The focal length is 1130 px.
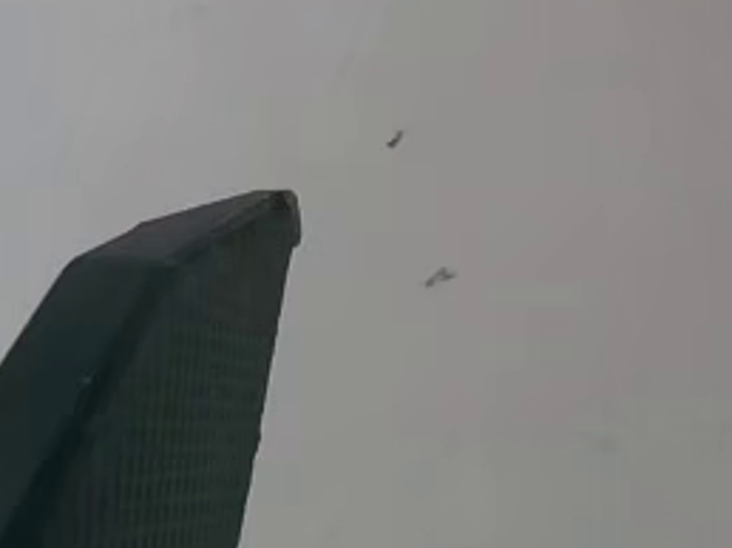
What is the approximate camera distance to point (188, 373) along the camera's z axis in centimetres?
8.2

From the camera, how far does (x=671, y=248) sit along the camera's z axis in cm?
20.0

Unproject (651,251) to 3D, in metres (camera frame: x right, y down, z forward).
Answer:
(0.052, -0.004, 0.201)

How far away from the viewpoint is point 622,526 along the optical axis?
167 millimetres

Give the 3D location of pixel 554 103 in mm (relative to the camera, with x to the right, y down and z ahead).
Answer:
(40, -36, 233)

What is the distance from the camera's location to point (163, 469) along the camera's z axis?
7.8 cm

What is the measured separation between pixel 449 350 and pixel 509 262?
0.02m

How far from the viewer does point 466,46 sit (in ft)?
0.83

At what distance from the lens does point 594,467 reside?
0.575 feet

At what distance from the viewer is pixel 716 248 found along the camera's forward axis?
0.648ft

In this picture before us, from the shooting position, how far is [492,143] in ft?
0.75

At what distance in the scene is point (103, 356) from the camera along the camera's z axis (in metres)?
0.07

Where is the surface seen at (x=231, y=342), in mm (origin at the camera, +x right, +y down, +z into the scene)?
(-10, 5, 90)

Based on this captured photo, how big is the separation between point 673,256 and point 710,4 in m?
0.08
